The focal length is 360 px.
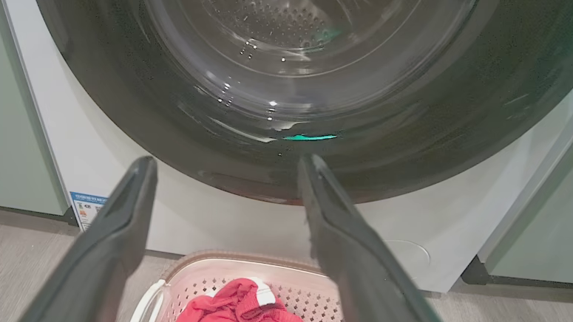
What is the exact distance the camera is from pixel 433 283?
0.62 metres

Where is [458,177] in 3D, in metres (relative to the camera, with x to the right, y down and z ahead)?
(0.199, 0.018, 0.459)

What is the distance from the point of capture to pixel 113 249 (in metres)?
0.07

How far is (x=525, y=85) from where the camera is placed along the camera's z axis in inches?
12.89

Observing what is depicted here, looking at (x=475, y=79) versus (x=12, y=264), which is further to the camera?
(x=12, y=264)

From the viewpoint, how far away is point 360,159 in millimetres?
391

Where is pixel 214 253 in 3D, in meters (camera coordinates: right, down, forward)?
(-0.093, 0.117, 0.468)

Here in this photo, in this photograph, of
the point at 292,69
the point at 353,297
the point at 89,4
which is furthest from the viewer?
the point at 292,69

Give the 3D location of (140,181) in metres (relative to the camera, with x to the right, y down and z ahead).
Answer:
(-0.037, 0.005, 0.089)

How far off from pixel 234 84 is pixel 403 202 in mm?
262

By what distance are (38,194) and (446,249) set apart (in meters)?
0.61

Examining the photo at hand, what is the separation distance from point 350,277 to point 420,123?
0.32 metres

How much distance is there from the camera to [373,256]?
0.249 ft

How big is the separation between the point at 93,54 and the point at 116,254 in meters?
0.33

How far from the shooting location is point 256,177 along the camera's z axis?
413mm

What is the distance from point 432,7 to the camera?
0.33 metres

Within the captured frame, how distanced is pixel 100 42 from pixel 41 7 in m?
0.06

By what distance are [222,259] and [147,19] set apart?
0.30 metres

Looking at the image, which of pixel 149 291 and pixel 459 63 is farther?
pixel 149 291

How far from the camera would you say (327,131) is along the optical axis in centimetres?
38.5

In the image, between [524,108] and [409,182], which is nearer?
[524,108]

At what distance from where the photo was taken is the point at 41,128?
444 millimetres

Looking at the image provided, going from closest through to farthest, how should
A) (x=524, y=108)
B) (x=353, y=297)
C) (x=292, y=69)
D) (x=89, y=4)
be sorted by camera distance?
1. (x=353, y=297)
2. (x=89, y=4)
3. (x=524, y=108)
4. (x=292, y=69)
